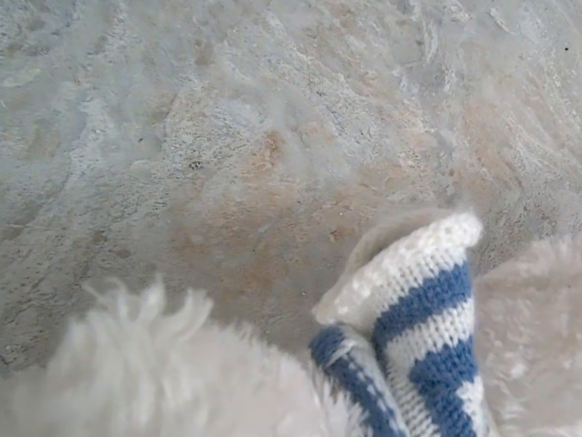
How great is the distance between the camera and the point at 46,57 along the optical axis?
324 millimetres

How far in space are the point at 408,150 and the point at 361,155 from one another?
3.3 cm

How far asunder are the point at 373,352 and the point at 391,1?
0.318m

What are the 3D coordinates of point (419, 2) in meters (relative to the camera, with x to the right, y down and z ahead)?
(0.096, -0.147, 0.387)

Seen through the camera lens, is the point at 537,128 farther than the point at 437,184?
Yes

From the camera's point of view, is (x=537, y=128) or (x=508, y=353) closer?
(x=508, y=353)

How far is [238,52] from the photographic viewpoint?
0.345 m

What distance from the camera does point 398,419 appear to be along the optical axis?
0.362 feet

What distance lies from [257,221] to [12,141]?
0.117 m

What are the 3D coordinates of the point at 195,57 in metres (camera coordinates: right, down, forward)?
(-0.049, -0.084, 0.339)

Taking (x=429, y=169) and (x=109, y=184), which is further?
(x=429, y=169)

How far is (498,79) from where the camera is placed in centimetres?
37.6

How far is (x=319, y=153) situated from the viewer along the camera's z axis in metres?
0.329

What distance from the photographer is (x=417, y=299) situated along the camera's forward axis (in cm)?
11.9

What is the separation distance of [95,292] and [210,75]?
0.133 metres

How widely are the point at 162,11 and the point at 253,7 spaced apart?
5.2 centimetres

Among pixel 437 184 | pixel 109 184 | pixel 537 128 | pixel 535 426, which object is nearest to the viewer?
pixel 535 426

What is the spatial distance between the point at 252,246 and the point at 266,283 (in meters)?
0.022

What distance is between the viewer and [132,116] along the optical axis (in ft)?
1.045

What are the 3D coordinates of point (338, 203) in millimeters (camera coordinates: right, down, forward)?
(30, -8, 318)

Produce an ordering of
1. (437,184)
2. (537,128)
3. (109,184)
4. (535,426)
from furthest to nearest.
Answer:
(537,128), (437,184), (109,184), (535,426)

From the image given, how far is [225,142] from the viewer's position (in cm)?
32.2

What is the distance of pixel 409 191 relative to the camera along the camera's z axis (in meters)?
0.328
